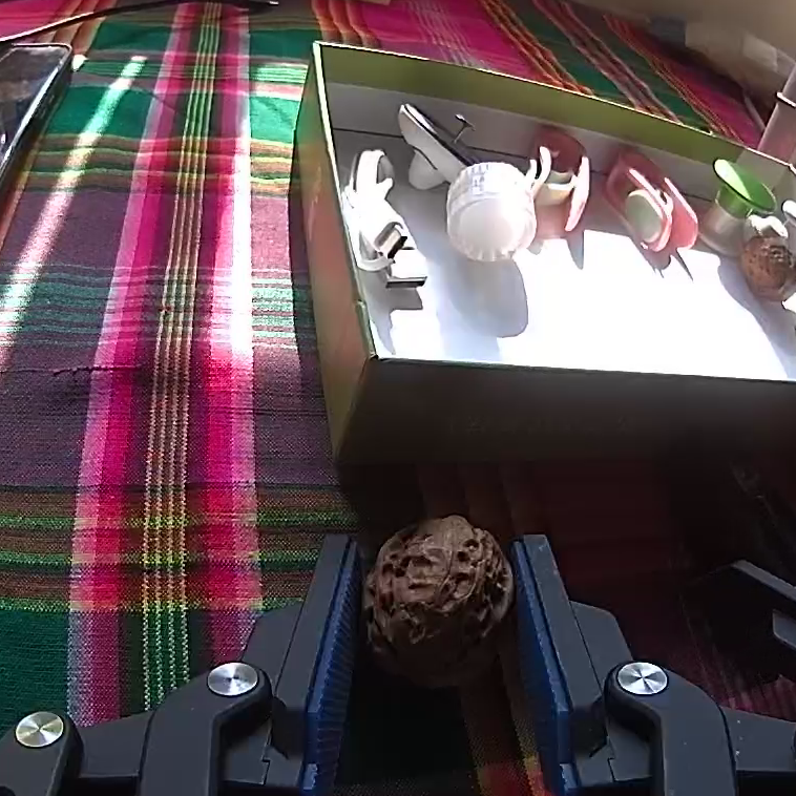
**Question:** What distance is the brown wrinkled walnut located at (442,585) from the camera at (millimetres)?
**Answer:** That's 107mm.

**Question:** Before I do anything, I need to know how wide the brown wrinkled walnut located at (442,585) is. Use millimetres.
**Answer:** Somewhere near 25mm.

